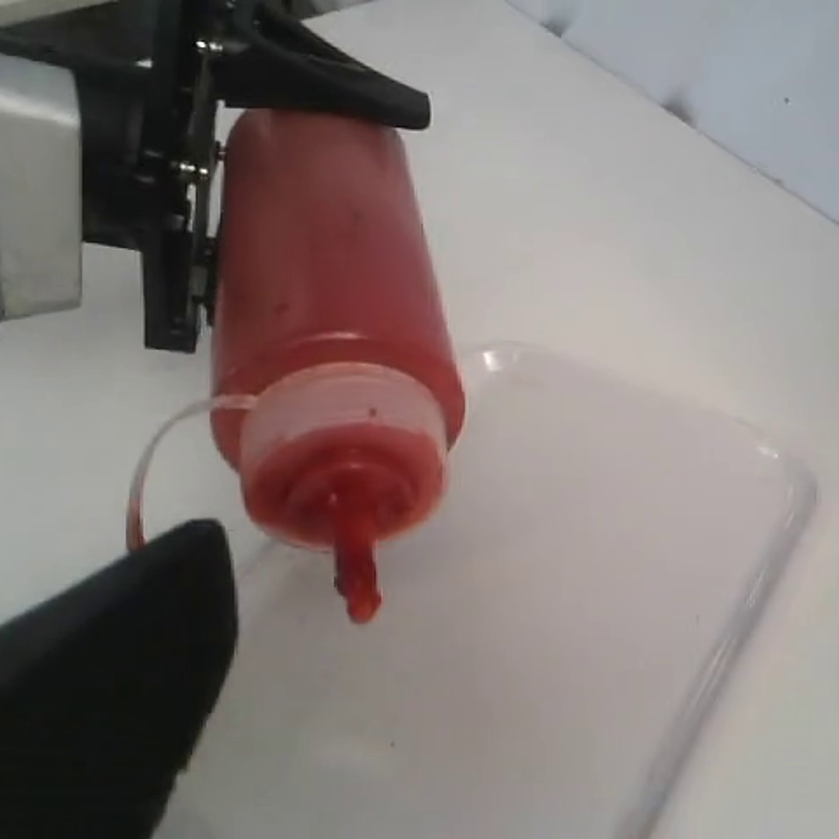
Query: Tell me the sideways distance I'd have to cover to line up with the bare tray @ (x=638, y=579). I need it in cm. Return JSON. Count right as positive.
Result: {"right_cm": 4.3}
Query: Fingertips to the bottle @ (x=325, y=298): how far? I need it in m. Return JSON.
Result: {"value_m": 0.110}
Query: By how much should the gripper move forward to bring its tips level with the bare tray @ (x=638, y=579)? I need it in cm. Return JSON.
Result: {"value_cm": 19.1}
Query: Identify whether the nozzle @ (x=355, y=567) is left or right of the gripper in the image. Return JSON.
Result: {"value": "left"}
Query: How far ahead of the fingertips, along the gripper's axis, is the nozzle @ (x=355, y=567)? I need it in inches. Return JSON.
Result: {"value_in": 1.9}
